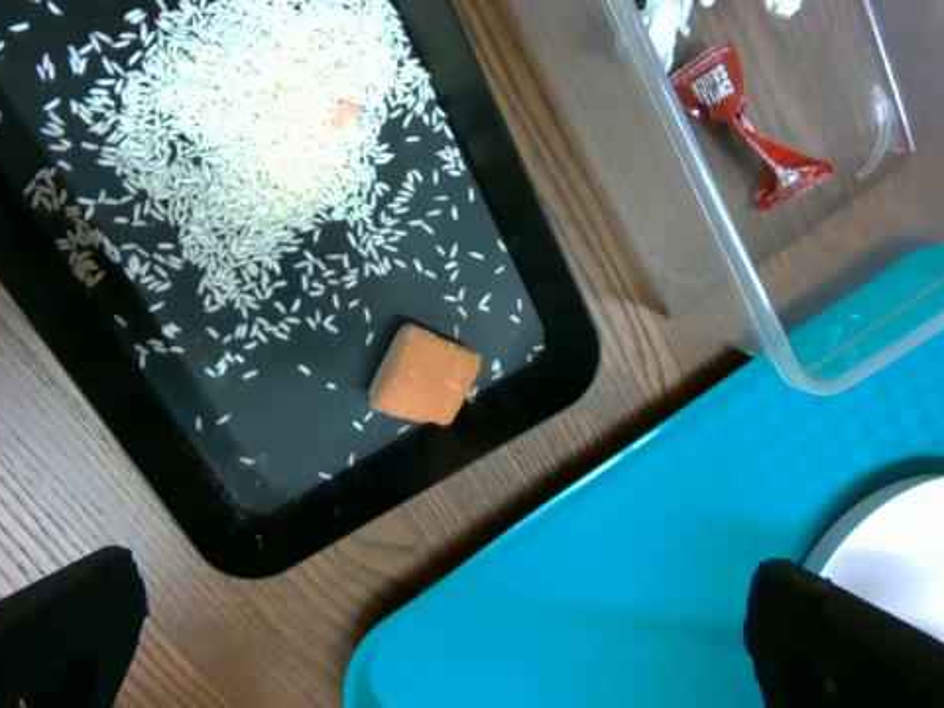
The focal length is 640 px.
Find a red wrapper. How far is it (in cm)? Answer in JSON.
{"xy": [708, 81], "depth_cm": 27.8}
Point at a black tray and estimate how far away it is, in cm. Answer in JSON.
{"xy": [272, 480], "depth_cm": 29.3}
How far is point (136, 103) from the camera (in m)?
0.248
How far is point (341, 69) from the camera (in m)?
0.261
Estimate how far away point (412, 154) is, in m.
0.274
